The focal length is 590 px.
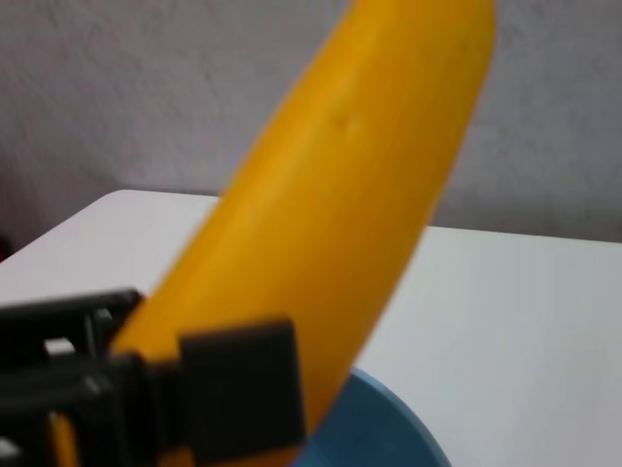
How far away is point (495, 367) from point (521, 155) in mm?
218

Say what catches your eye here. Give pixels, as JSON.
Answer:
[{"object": "banana", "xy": [340, 215]}]

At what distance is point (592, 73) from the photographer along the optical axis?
472mm

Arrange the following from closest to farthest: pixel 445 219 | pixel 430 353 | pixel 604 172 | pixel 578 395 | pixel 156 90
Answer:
pixel 578 395 → pixel 430 353 → pixel 604 172 → pixel 445 219 → pixel 156 90

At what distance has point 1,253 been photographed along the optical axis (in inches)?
45.27

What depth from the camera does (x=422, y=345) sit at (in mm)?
452

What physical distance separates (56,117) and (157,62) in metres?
0.257

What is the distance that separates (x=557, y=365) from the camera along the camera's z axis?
0.407 m

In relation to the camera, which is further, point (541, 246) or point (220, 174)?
point (220, 174)

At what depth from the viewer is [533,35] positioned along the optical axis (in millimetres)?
478

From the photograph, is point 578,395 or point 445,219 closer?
point 578,395

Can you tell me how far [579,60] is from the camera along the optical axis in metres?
0.471

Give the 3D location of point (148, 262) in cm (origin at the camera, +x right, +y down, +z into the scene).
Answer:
(-19.1, 3.1, 66.5)

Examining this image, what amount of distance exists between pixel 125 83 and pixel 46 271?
259mm

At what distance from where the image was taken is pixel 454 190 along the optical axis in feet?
1.985

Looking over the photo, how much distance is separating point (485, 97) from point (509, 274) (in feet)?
0.521

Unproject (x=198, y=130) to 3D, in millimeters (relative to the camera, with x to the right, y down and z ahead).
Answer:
(-152, -133, 756)

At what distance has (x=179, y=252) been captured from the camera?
67.3 centimetres
